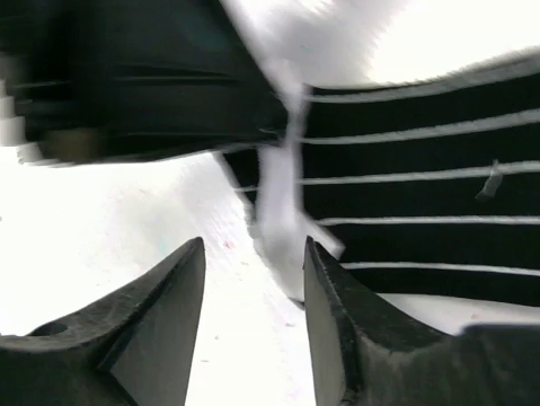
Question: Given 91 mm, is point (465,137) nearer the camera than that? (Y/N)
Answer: N.

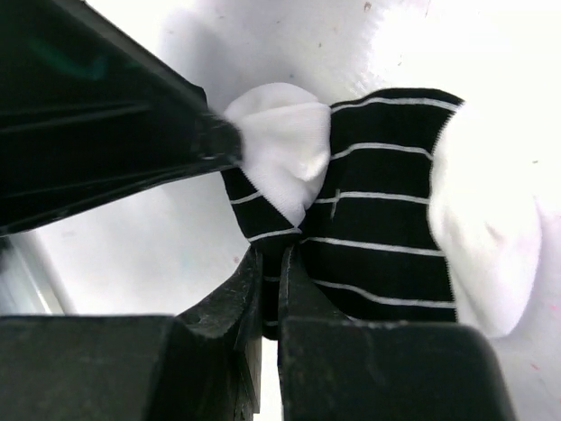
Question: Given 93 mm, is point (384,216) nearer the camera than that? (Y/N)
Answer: N.

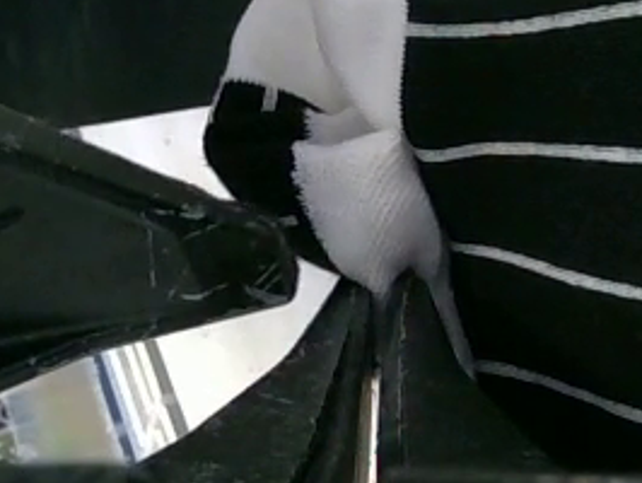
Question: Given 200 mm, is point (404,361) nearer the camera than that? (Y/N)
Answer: Y.

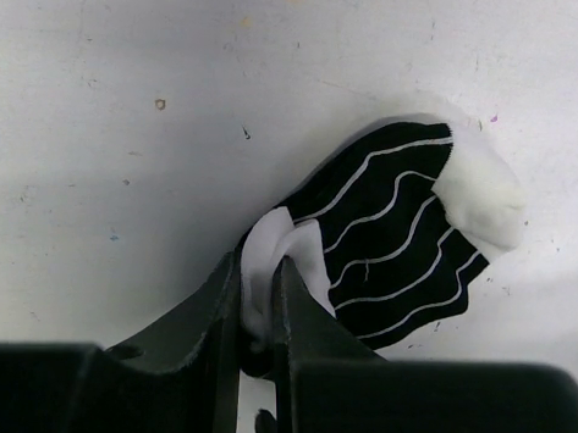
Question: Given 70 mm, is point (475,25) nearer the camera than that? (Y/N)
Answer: N.

